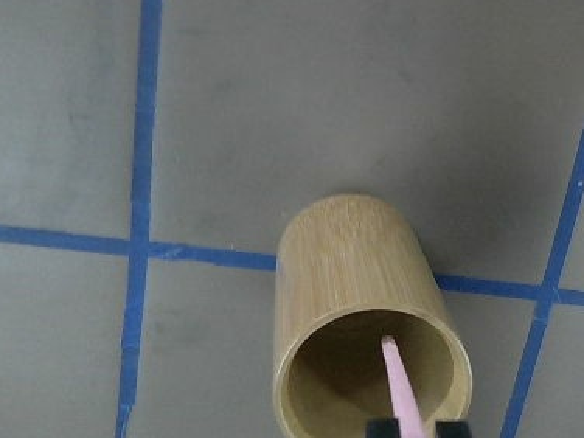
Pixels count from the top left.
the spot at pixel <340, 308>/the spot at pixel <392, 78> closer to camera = spot at pixel <340, 308>
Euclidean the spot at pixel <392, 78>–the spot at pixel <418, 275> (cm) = 11.1
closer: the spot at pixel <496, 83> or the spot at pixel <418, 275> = spot at pixel <418, 275>
